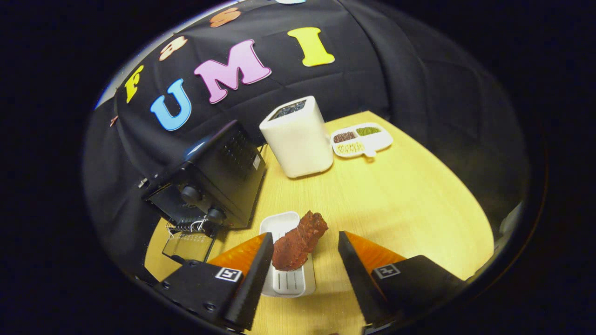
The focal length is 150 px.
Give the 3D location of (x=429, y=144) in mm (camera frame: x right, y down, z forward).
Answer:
(753, -200, 661)

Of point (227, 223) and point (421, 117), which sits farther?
point (421, 117)

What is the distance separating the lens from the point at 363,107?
27.65 inches

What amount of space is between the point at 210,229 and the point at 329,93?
78.0 cm

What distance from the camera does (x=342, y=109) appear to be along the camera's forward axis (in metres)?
0.70

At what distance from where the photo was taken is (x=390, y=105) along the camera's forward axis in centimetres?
68.7

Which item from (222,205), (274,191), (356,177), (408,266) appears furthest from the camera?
(274,191)

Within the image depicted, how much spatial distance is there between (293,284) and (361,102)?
86.8cm

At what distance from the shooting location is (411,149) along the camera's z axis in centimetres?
28.4

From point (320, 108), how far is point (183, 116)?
2.546 feet

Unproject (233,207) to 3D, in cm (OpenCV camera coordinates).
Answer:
(-12.8, 7.2, 25.6)

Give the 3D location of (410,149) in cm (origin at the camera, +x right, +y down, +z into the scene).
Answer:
(24.9, -6.5, 28.4)

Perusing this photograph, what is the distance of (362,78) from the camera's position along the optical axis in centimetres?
59.8

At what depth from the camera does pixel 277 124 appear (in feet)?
0.93

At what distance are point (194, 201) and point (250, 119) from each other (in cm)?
62.3

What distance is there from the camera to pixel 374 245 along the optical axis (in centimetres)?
10.0

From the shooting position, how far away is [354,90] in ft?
2.11

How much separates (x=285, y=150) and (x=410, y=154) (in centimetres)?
28.1

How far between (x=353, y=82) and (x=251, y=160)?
673mm

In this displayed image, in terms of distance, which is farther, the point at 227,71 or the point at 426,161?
the point at 227,71

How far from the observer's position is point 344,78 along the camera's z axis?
23.60 inches

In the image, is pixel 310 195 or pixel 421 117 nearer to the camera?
pixel 310 195

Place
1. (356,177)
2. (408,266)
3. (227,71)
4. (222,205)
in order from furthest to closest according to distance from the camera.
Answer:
1. (227,71)
2. (356,177)
3. (222,205)
4. (408,266)
